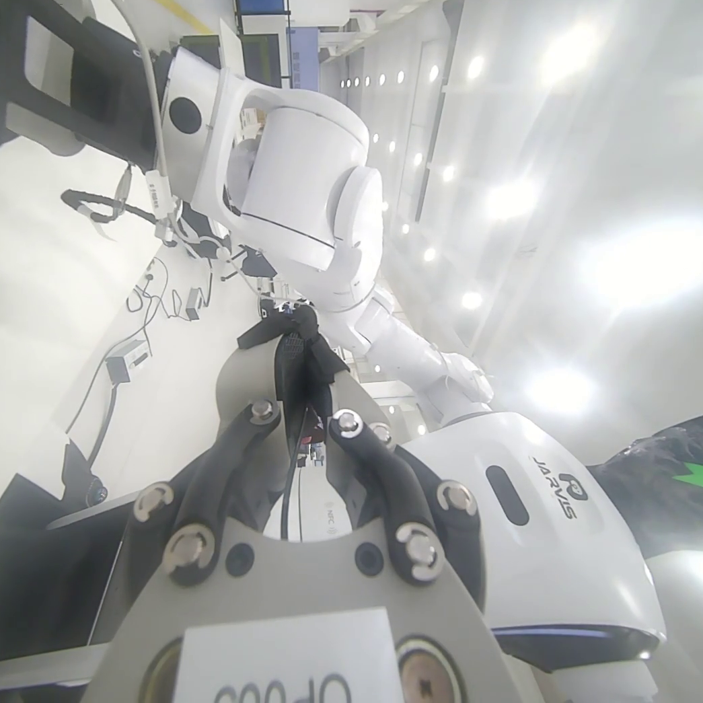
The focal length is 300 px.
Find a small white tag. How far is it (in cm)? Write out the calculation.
Location: (159, 188)
Edge pixels: (155, 170), (165, 216)
Apparent size = √((165 − 155)² + (216 − 170)²) = 47 px
Physical size ≈ 2.6 cm
Depth = focal length × physical size ÷ apparent size = 300 × 2.6 ÷ 47 = 16.6 cm
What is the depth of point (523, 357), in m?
3.845
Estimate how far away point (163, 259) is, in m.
2.052
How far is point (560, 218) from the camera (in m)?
3.339
